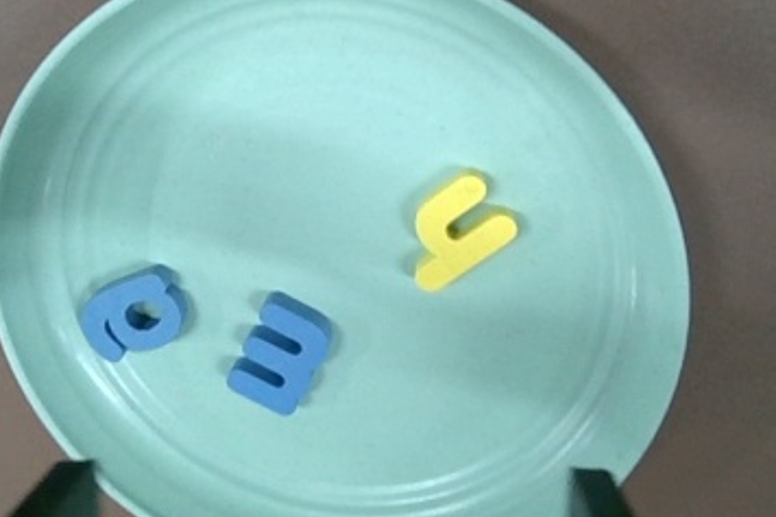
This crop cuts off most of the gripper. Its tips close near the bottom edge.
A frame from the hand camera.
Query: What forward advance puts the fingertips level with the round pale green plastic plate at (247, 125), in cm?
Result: roughly 8.5 cm
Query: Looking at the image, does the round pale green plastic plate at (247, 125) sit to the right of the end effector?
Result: nope
